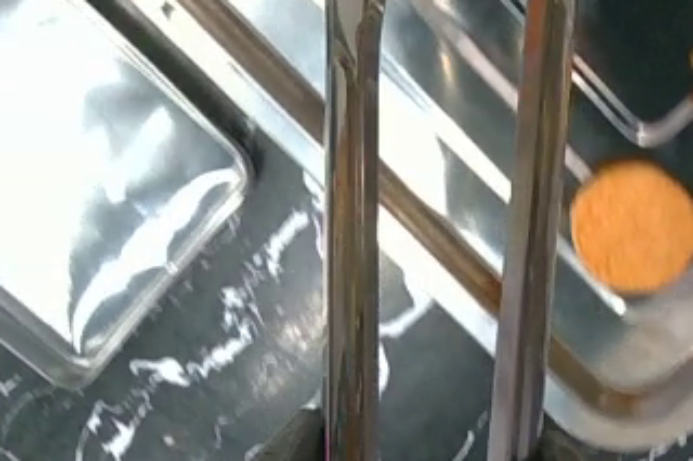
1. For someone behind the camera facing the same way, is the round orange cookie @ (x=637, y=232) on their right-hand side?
Yes.
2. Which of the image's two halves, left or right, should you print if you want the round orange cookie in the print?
Right.
